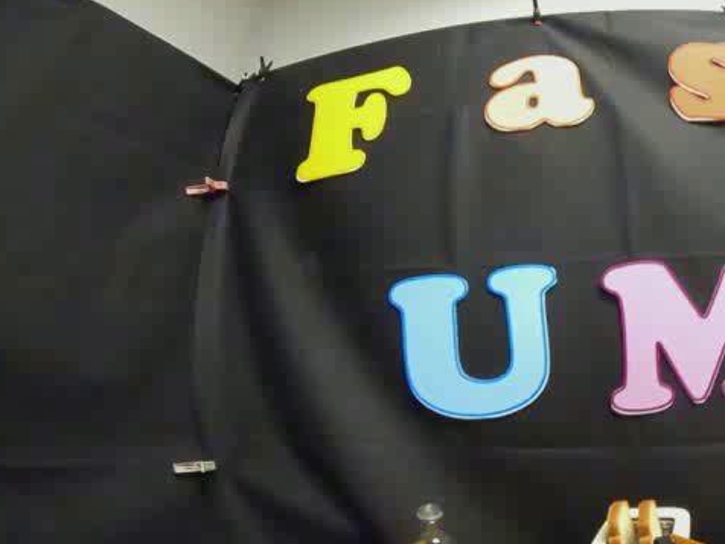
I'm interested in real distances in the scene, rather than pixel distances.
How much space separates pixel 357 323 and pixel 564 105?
688 millimetres

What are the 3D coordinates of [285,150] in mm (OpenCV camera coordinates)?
(-219, -355, 1245)

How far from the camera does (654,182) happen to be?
31.23 inches

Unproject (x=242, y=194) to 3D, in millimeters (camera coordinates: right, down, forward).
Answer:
(-325, -228, 1252)

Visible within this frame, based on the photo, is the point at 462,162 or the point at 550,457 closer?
the point at 550,457

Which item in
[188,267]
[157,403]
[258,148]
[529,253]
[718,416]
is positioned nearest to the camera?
[718,416]

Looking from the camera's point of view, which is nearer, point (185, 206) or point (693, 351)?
point (693, 351)

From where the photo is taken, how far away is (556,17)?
1.012 m

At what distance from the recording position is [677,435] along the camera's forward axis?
666mm

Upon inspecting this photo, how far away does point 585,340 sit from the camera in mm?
797

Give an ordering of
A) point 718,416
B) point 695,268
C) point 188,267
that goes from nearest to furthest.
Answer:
point 718,416 → point 695,268 → point 188,267

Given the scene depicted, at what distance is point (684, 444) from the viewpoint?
0.654 metres

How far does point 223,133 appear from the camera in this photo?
1328mm

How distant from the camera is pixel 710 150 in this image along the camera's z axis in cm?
74.6

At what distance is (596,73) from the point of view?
921 millimetres

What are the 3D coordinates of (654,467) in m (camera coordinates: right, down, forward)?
(0.487, 0.393, 0.674)

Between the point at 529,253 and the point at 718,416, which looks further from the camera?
the point at 529,253

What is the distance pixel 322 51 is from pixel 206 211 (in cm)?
66.6

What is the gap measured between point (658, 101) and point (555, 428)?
2.610 ft

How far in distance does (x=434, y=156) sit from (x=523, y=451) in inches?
28.31

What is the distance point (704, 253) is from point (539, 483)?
0.580m

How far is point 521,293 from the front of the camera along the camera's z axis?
34.63 inches

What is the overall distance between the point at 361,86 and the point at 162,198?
1.918 feet
